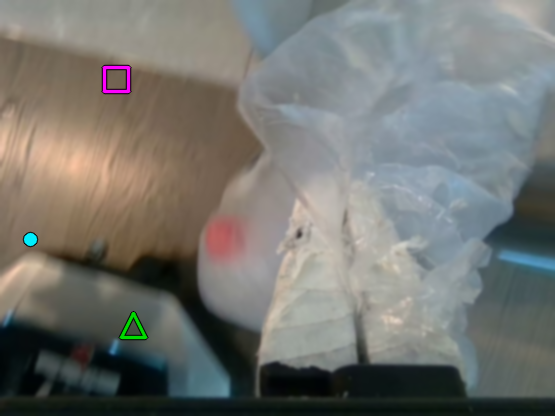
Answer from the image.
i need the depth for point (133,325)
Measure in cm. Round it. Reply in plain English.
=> That's 56 cm.
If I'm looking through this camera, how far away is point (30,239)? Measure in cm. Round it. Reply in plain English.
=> I'd estimate 87 cm.
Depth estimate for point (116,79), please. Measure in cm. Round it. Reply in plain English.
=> 84 cm, roughly.
